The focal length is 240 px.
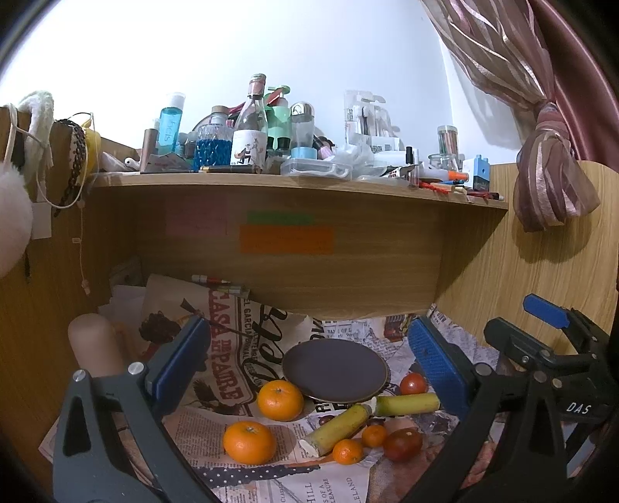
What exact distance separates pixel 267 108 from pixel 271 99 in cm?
3.7

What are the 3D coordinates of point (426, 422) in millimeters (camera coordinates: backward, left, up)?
(-255, -177, -262)

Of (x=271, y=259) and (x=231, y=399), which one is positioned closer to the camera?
(x=231, y=399)

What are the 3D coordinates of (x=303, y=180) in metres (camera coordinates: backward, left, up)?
(-0.286, 0.008, 0.085)

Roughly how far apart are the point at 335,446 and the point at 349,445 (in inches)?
0.68

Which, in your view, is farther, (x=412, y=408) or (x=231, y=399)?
(x=231, y=399)

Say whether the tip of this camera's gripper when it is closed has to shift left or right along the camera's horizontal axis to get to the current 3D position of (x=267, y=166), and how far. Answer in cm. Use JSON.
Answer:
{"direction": "left", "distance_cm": 5.7}

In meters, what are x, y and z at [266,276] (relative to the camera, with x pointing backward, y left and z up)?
(-0.526, 0.096, -0.060)

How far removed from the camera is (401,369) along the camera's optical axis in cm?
40.6

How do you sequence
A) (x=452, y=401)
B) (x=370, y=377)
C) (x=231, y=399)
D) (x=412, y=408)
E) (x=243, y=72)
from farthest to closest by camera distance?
(x=243, y=72) → (x=370, y=377) → (x=231, y=399) → (x=412, y=408) → (x=452, y=401)

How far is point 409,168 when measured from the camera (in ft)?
1.026

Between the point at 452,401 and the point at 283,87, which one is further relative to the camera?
the point at 283,87

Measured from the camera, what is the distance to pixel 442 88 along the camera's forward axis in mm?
515

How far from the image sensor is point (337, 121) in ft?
1.636

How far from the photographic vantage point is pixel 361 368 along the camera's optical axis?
0.413 meters

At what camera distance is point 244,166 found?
28.2 cm

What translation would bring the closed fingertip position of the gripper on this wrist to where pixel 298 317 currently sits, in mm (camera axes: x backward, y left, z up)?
(-371, 25, -114)

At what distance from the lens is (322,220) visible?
0.522 meters

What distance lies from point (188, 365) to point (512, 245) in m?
0.526

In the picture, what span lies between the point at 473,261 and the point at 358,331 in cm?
33.2

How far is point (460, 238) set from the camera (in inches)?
20.02

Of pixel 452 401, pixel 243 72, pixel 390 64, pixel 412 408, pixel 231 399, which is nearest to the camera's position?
pixel 452 401

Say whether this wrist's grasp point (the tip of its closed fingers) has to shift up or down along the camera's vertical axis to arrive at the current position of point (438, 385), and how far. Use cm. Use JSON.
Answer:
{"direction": "down", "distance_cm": 1.9}

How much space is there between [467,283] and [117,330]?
0.727 metres

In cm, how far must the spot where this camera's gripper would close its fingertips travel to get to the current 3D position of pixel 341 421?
23.1

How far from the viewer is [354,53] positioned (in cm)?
46.4

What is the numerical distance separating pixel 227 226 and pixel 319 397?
38.0cm
